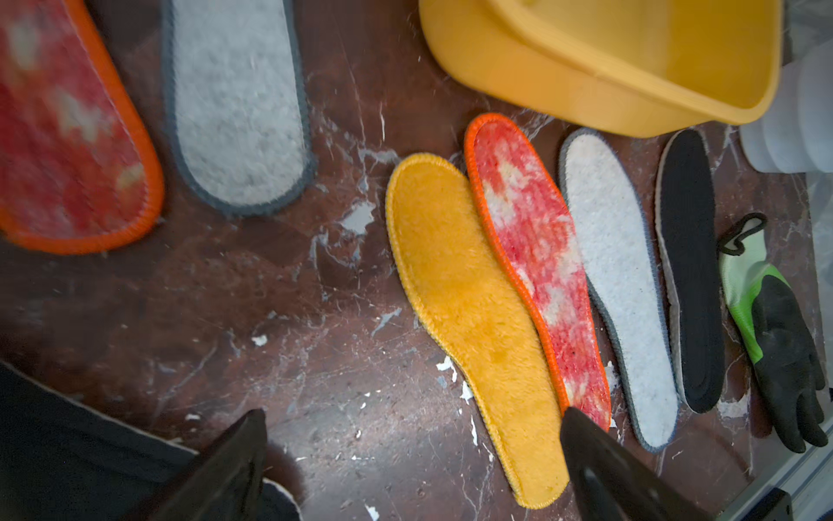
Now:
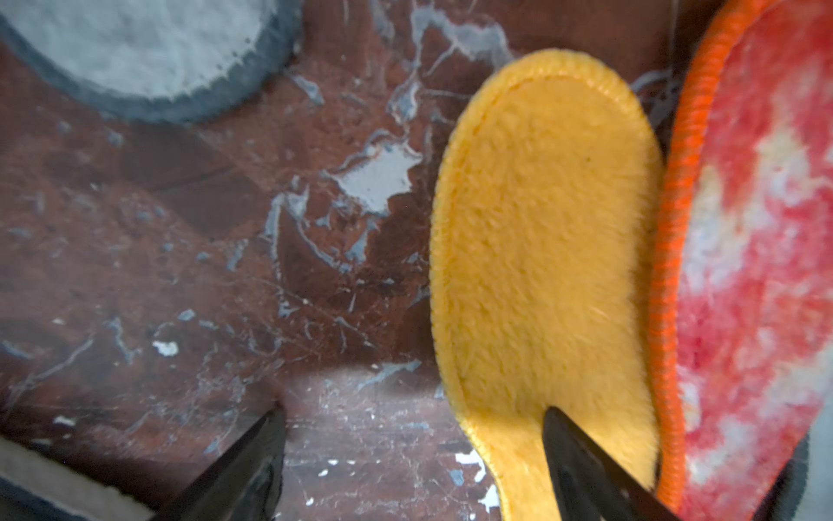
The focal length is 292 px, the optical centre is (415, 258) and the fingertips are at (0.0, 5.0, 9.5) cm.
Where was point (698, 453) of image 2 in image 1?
[543, 306]
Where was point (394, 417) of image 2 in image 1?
[395, 349]
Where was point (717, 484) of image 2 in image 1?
[563, 324]
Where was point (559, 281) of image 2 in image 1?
[450, 241]
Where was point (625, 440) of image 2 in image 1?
[513, 315]
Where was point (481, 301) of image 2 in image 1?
[420, 259]
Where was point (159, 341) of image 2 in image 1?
[256, 337]
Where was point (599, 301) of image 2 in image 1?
[470, 246]
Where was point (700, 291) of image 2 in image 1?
[503, 226]
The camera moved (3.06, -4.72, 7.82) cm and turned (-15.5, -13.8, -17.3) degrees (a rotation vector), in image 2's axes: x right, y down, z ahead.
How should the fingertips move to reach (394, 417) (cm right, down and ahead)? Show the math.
Same point in image 1: (395, 349)
Lens distortion: small
Corrected for the turn = (395, 349) rotated by (15.5, 13.8, 17.3) degrees = (451, 269)
Parallax in y = 269 − 417 = -148 px
Pixels from centre = 269 − 258 = 11 px
Depth = (focal length × move down − pixels from centre × move ahead) / parallax = (292 × (-4.72) − 11 × 7.82) / (-148) = (-1378.24 − 86.02) / (-148) = -1464.26 / (-148) = 9.9 cm
Right of the camera ≈ -0.7 cm
Down from the camera ≈ 5.1 cm
From the fingertips = (right, down, depth) − fingertips = (-0.7, 5.1, 9.9) − (0.0, 5.0, 9.5) = (-0.7, 0.1, 0.4) cm
Between the fingers? yes
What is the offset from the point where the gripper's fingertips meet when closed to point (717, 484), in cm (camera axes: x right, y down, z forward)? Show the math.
Same point in image 1: (563, 324)
Lens distortion: small
Corrected for the turn = (563, 324) rotated by (15.5, 13.8, 17.3) degrees = (635, 305)
Parallax in y = 305 − 484 = -179 px
Pixels from centre = 305 − 258 = 47 px
Depth = (focal length × move down − pixels from centre × move ahead) / parallax = (292 × (-4.72) − 47 × 7.82) / (-179) = (-1378.24 − 367.54) / (-179) = -1745.78 / (-179) = 9.8 cm
Right of the camera ≈ 10.2 cm
Down from the camera ≈ 7.1 cm
From the fingertips = (right, down, depth) − fingertips = (10.2, 7.1, 9.8) − (0.0, 5.0, 9.5) = (10.2, 2.1, 0.3) cm
Between the fingers? no
